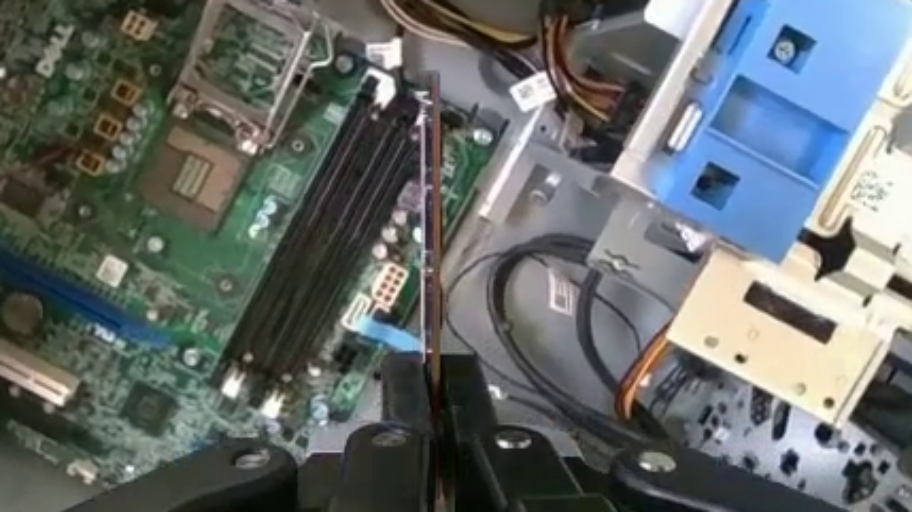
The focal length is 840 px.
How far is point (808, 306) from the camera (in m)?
0.245
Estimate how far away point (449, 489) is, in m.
0.130
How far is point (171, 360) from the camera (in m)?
0.398
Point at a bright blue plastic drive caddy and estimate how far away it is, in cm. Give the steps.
Position in the image: (777, 90)
Endpoints: (704, 56), (850, 139)
Size in pixels = √((850 − 704)² + (139 − 56)²) = 168 px
Physical size ≈ 4.6 cm
Depth = focal length × physical size / size in pixels = 840 × 4.6 / 168 = 23.0 cm
